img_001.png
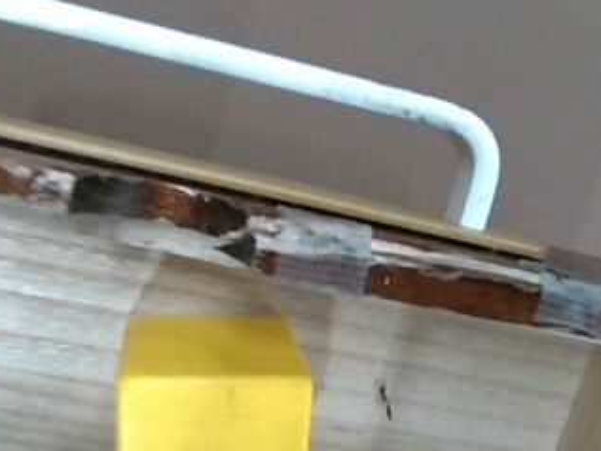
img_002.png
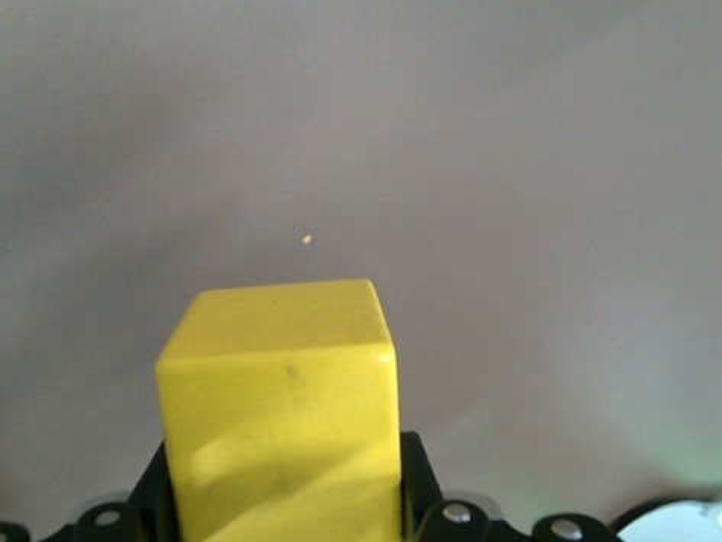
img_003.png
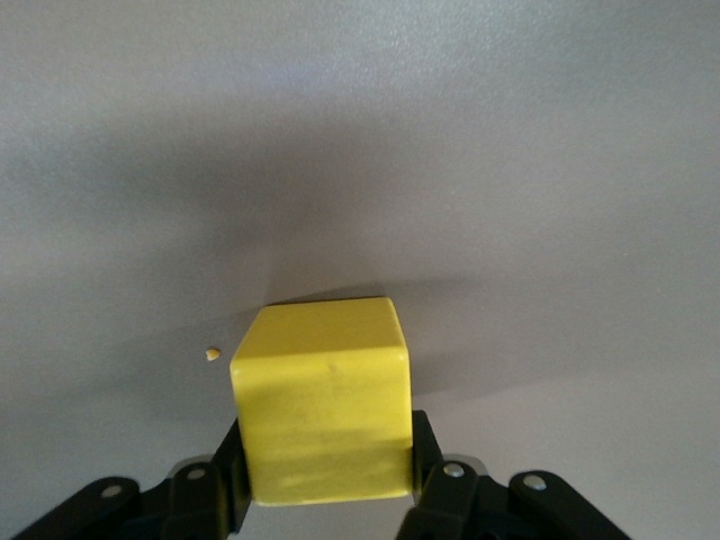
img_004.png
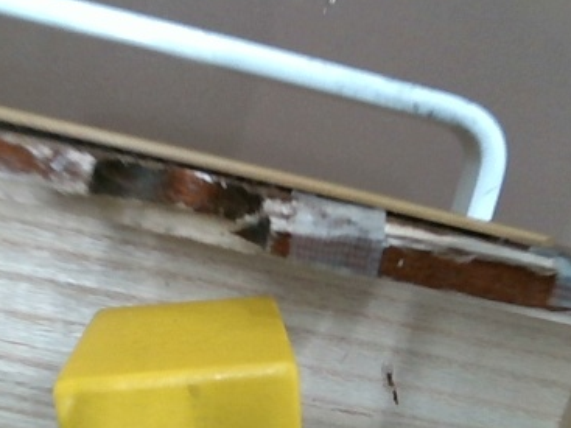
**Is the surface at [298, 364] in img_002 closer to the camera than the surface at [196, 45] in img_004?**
Yes.

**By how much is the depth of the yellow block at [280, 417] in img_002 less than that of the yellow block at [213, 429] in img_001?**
50 mm.

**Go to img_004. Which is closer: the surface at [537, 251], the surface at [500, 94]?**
The surface at [537, 251].

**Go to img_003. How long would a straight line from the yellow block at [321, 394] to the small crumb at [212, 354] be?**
75 mm.

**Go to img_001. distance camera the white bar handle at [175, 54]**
177 mm.

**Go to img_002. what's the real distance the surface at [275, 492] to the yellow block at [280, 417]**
17 mm.

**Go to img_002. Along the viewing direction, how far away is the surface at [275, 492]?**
126 mm.

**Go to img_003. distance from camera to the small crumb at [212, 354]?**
176 mm.

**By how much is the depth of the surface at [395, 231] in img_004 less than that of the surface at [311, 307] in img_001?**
91 mm.

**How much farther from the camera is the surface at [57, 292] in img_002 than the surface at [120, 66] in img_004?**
52 mm.

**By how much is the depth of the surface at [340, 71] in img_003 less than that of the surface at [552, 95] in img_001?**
214 mm.

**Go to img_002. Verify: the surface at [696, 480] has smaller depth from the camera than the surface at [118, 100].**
No.

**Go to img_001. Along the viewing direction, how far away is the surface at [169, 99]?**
326 mm.

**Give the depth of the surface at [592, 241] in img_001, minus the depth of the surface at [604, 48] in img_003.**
234 mm.

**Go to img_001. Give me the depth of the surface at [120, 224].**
164 mm.

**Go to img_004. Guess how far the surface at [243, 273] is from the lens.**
195 mm.

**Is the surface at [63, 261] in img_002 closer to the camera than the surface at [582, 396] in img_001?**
No.

